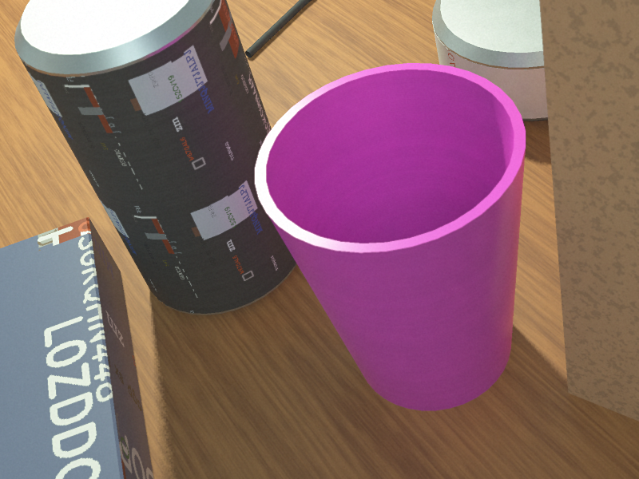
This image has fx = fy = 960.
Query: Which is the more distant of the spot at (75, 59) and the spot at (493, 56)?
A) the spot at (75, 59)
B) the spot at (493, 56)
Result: B
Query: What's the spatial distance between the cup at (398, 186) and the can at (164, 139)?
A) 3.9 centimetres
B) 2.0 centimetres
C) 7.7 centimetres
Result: C
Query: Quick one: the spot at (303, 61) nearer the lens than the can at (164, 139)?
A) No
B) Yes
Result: A
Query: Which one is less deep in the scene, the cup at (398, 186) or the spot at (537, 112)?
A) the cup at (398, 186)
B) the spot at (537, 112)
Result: A
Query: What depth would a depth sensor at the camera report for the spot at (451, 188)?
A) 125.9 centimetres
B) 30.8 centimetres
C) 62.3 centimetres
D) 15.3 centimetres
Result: B
